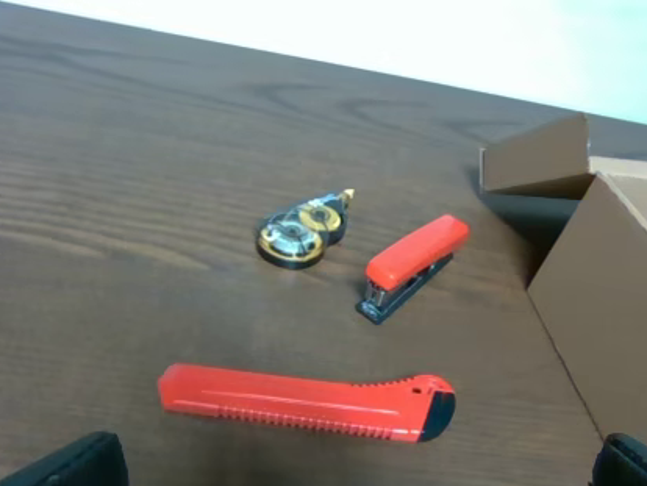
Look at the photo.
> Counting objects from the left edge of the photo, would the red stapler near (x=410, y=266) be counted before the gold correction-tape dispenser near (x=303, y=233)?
No.
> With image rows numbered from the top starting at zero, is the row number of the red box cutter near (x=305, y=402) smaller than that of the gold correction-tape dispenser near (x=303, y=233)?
No.
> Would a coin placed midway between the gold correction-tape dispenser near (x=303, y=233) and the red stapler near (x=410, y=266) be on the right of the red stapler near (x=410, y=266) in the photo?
No.
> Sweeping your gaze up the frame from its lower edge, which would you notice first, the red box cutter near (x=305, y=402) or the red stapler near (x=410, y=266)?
The red box cutter.
